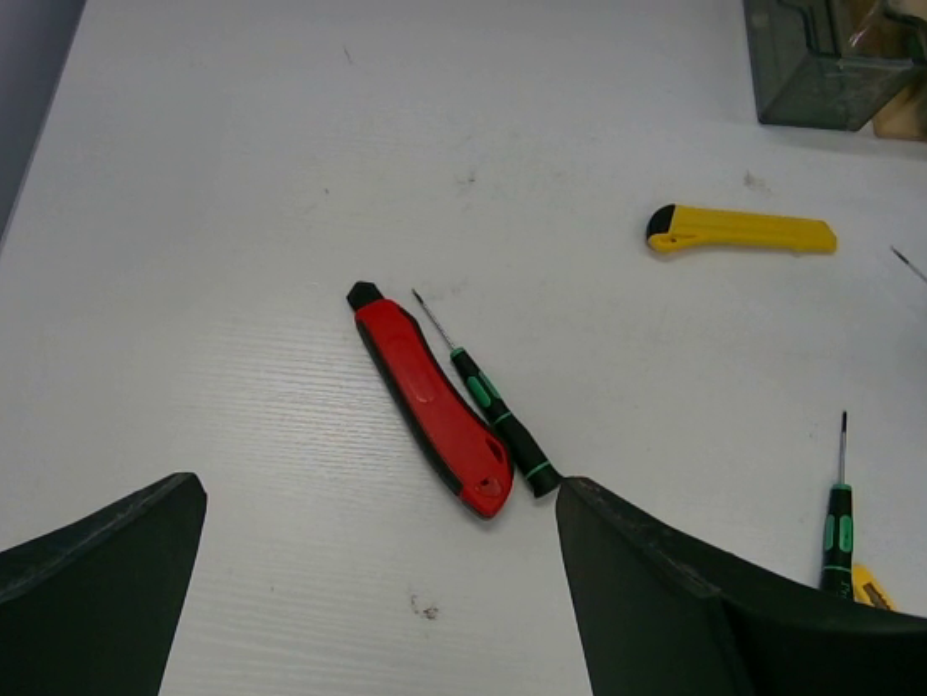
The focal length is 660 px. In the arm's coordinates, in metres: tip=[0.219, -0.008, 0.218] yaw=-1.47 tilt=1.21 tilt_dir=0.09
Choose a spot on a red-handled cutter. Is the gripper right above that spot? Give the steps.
Red-handled cutter: at (432, 400)
Where the gripper would land: (376, 573)
Offset right in the image ~ 0.028 m
Offset up in the image ~ 0.088 m
Image right, in the arm's axes = (cos(yaw), sin(yaw)) = (cos(-1.47), sin(-1.47)) = (0.101, -0.995)
Image up, in the arm's axes = (-sin(yaw), cos(yaw)) = (0.995, 0.101)
Move = offset right * image right + offset up * image up = 0.028 * (0.101, -0.995) + 0.088 * (0.995, 0.101) = (0.090, -0.019) m
Goal = tip + move = (0.219, -0.008) + (0.090, -0.019) = (0.309, -0.027) m
Distance to move = sqrt(0.090**2 + (-0.019)**2) = 0.092 m
Lined up (within 0.02 m)? 0.092 >= 0.02, so no
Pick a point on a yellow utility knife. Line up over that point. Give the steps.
Yellow utility knife: at (741, 229)
Where the gripper would land: (376, 573)
Offset right in the image ~ 0.225 m
Offset up in the image ~ 0.211 m
Image right, in the arm's axes = (cos(yaw), sin(yaw)) = (cos(-1.47), sin(-1.47)) = (0.101, -0.995)
Image up, in the arm's axes = (-sin(yaw), cos(yaw)) = (0.995, 0.101)
Move = offset right * image right + offset up * image up = 0.225 * (0.101, -0.995) + 0.211 * (0.995, 0.101) = (0.233, -0.203) m
Goal = tip + move = (0.219, -0.008) + (0.233, -0.203) = (0.452, -0.211) m
Distance to move = sqrt(0.233**2 + (-0.203)**2) = 0.309 m
Lined up to begin with (within 0.02 m)? 0.309 >= 0.02, so no
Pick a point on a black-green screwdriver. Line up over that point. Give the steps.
Black-green screwdriver: at (491, 404)
Where the gripper would land: (376, 573)
Offset right in the image ~ 0.060 m
Offset up in the image ~ 0.089 m
Image right, in the arm's axes = (cos(yaw), sin(yaw)) = (cos(-1.47), sin(-1.47)) = (0.101, -0.995)
Image up, in the arm's axes = (-sin(yaw), cos(yaw)) = (0.995, 0.101)
Move = offset right * image right + offset up * image up = 0.060 * (0.101, -0.995) + 0.089 * (0.995, 0.101) = (0.095, -0.051) m
Goal = tip + move = (0.219, -0.008) + (0.095, -0.051) = (0.314, -0.059) m
Distance to move = sqrt(0.095**2 + (-0.051)**2) = 0.108 m
Lined up to begin with (within 0.02 m)? 0.108 >= 0.02, so no
